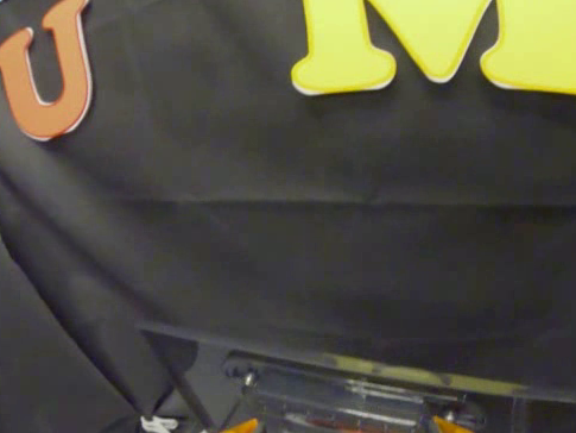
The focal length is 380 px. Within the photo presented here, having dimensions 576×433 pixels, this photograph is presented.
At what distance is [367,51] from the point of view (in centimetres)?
38.8

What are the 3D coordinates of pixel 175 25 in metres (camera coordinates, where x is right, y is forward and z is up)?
(-0.167, 0.448, 0.307)

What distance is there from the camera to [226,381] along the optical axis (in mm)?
271

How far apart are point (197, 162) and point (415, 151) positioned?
316 millimetres

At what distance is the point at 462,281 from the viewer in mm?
515

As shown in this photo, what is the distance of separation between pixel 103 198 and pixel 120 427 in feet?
2.728

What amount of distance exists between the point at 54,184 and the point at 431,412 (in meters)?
0.823

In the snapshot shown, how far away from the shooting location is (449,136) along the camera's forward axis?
41.6 centimetres

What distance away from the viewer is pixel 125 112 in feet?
1.828

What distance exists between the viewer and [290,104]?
468mm

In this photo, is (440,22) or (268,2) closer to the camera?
(440,22)

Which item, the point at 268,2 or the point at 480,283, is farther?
the point at 480,283

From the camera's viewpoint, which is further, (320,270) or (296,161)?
(320,270)

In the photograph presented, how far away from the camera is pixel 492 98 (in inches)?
14.56

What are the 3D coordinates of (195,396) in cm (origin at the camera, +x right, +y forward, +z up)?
(-9.4, 31.3, -18.6)

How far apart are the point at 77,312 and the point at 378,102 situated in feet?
2.855

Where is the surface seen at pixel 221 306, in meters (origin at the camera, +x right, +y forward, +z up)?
(-0.135, 0.731, -0.198)

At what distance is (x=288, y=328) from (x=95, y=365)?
24.32 inches

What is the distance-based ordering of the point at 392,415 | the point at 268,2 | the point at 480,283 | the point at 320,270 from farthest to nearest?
the point at 320,270 > the point at 480,283 > the point at 268,2 > the point at 392,415

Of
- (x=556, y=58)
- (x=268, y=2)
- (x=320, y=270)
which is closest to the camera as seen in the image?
(x=556, y=58)

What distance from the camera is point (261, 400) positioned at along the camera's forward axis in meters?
0.257

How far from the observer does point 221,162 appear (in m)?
0.556

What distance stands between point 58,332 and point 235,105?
2.500 ft
